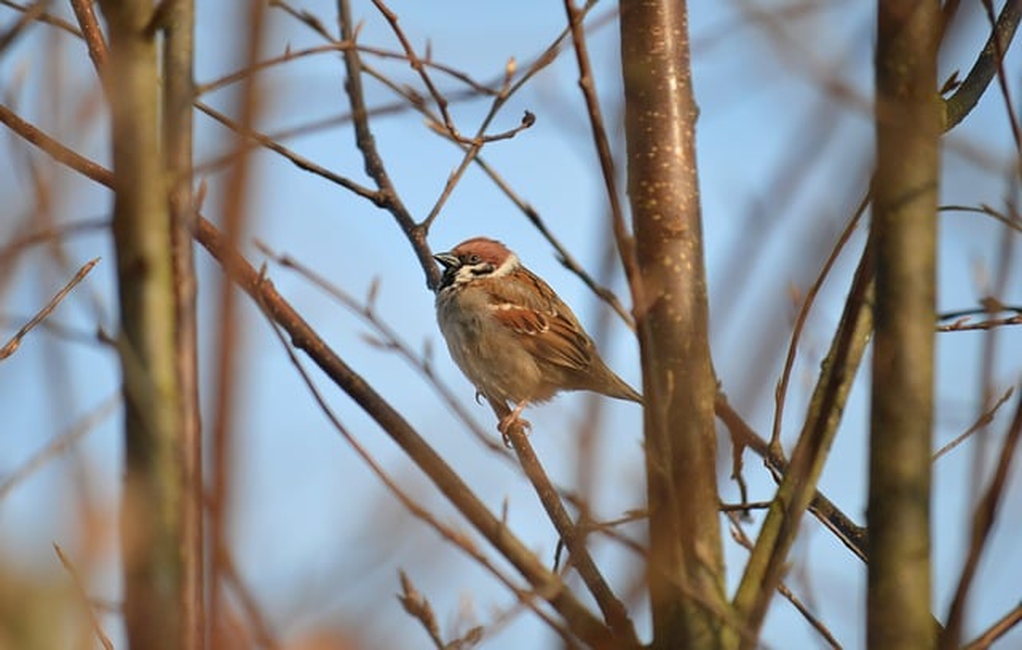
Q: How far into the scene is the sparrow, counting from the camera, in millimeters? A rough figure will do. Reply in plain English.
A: The depth is 972mm.
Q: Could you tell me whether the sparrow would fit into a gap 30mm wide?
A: No
